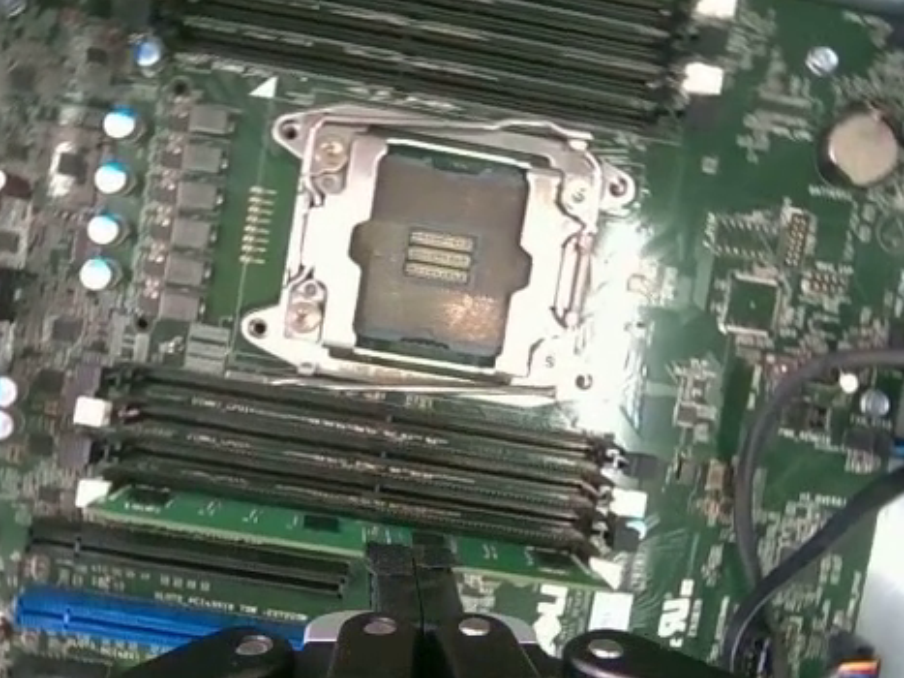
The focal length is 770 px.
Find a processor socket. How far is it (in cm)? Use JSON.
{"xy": [440, 252], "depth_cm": 21.5}
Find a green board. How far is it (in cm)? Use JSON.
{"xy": [744, 266], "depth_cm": 22.0}
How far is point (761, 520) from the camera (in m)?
0.223
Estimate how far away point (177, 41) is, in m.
0.209
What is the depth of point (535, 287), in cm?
21.4
